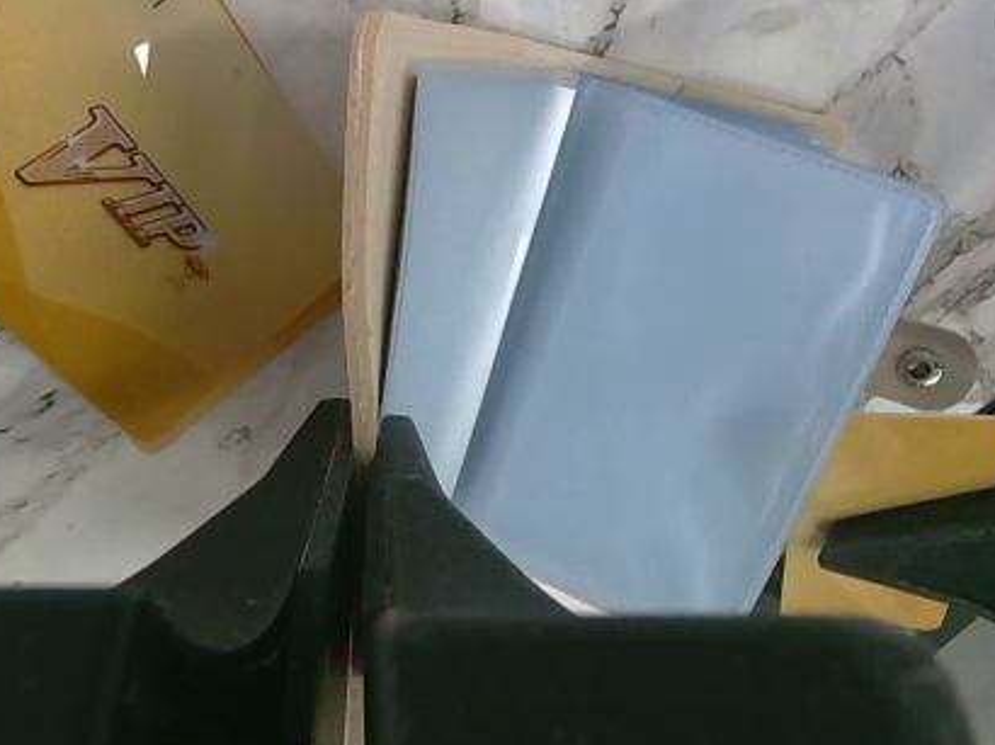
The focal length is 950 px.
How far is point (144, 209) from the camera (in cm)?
14.3
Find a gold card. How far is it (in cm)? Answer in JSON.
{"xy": [1, 57], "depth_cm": 12.4}
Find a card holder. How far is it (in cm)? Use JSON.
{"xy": [714, 287], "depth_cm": 14.4}
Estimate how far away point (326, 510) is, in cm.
10.0
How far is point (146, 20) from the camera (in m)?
0.131
